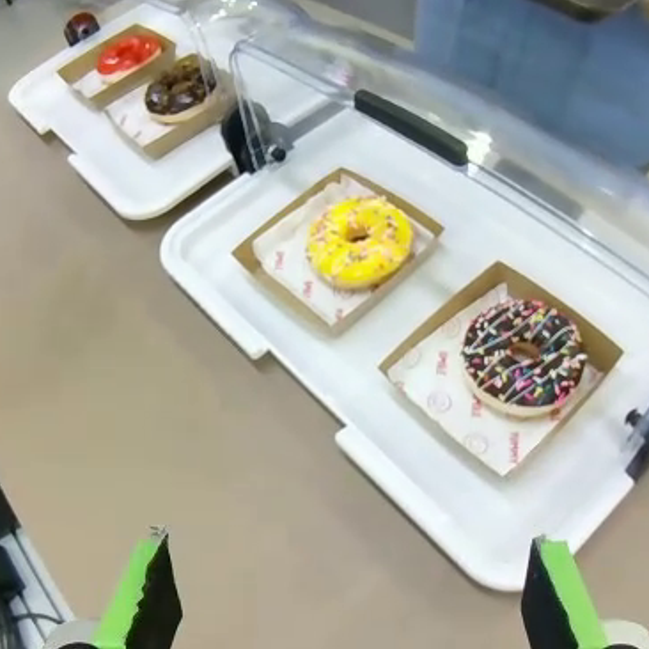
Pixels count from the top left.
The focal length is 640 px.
Query: Hey, how wide's the sprinkled donut located at x=523, y=359?
Result: 9.2cm.
Query: Please tell me the depth of the sprinkled donut located at x=523, y=359 as seen from the camera.
Result: 46.3cm.
Query: The yellow donut located at x=359, y=243 to the sprinkled donut located at x=523, y=359, how far?
Result: 17.5cm.
